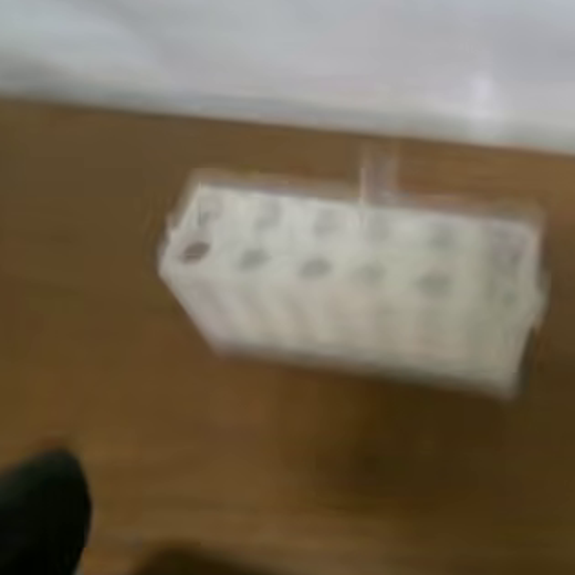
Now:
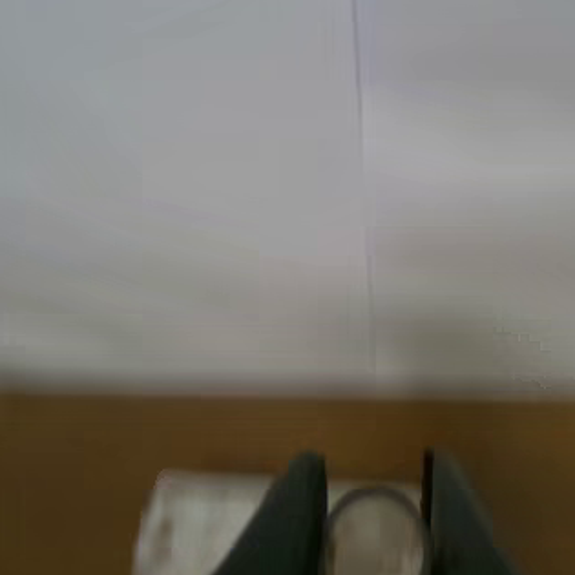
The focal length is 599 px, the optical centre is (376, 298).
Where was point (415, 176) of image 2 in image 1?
out of view
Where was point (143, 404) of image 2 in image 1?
[185, 123]
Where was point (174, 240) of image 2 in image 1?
out of view
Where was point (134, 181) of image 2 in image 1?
out of view
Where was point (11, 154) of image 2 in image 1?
out of view
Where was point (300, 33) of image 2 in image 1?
out of view
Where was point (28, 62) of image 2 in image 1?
out of view
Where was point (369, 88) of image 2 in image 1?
out of view
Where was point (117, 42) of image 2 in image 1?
out of view
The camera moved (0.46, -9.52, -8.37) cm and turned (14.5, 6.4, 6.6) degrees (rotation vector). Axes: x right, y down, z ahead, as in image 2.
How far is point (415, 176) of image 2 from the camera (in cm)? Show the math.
Same point in image 1: out of view, so can't triangulate
Estimated depth: about 37.9 cm
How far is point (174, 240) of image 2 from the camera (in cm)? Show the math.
Same point in image 1: out of view, so can't triangulate
Estimated depth: about 43.2 cm
